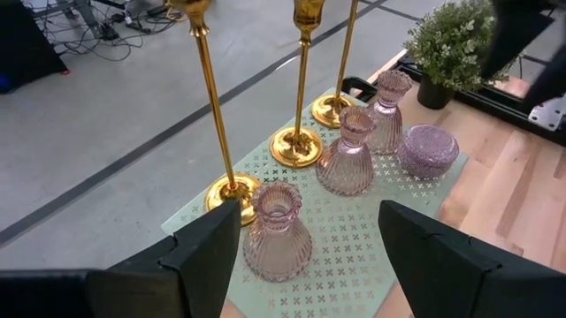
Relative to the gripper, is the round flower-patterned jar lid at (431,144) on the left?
no
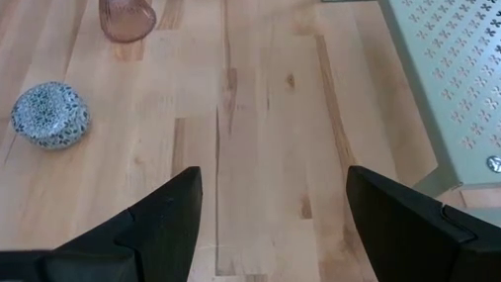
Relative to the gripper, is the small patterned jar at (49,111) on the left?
yes
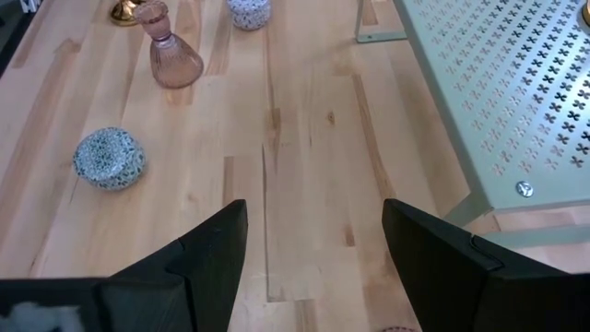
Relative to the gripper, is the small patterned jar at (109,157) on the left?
yes
